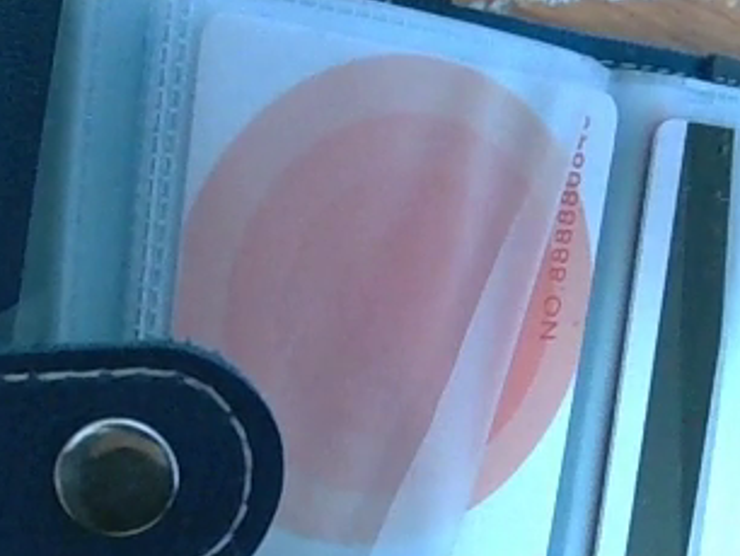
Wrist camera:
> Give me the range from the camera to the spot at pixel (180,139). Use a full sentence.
The camera's distance to the spot at pixel (180,139) comes out to 89 mm.
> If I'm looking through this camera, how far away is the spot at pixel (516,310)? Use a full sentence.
From the look of it, the spot at pixel (516,310) is 112 mm from the camera.
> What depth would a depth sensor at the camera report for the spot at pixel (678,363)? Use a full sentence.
The spot at pixel (678,363) is at a depth of 132 mm.
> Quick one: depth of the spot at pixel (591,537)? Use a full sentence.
From the viewpoint of this photo, the spot at pixel (591,537) is 128 mm away.
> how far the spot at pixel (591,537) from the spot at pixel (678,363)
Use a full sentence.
The vector from the spot at pixel (591,537) to the spot at pixel (678,363) has a length of 26 mm.
